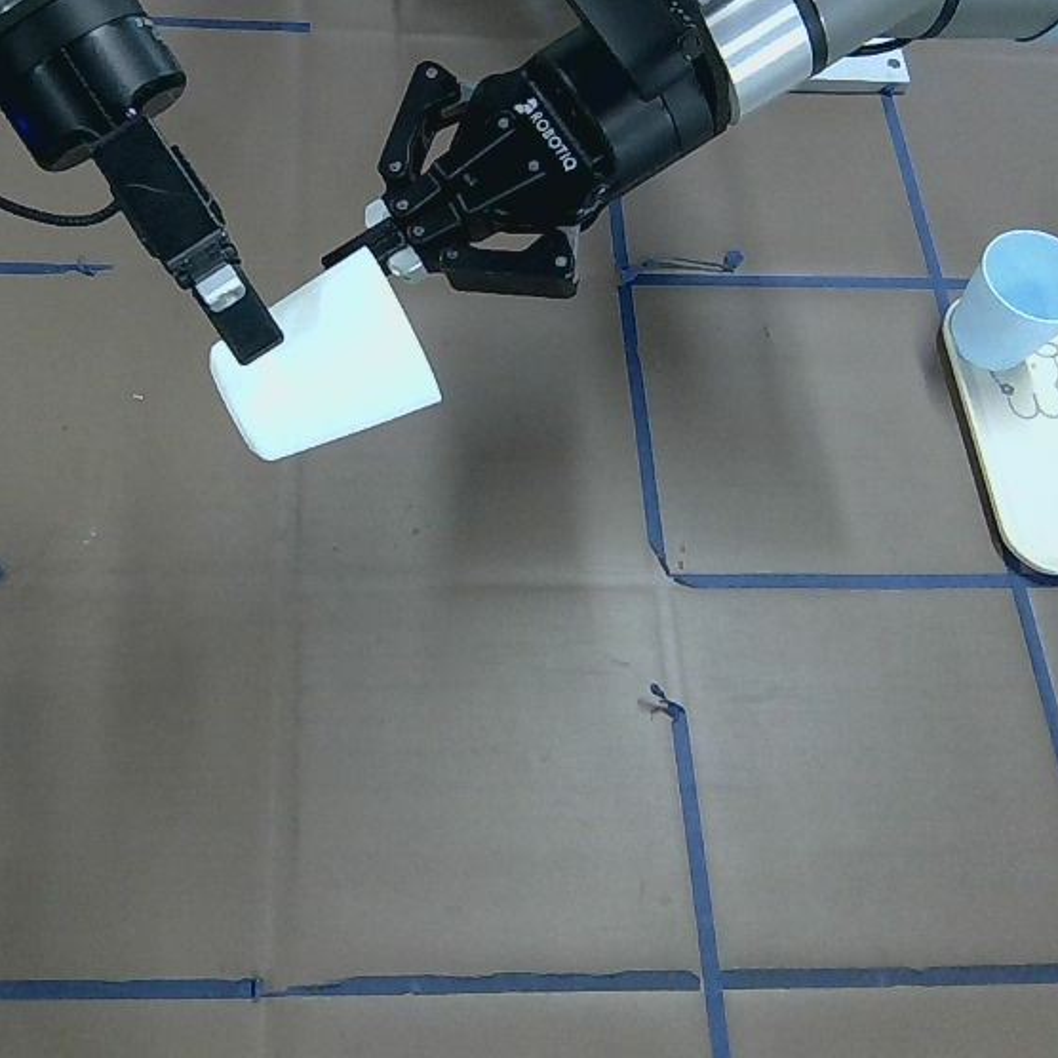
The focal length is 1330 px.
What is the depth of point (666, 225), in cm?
100.4
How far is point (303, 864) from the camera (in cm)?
76.6
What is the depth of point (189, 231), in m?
0.510
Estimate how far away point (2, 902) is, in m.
0.748
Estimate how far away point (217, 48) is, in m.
1.079
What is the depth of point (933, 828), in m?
0.795
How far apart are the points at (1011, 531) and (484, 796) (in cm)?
40.2
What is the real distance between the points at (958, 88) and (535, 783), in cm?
68.2
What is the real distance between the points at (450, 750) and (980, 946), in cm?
32.3
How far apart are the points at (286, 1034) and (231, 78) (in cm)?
68.6
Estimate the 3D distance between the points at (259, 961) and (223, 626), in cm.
19.7
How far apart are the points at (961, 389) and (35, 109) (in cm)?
68.9
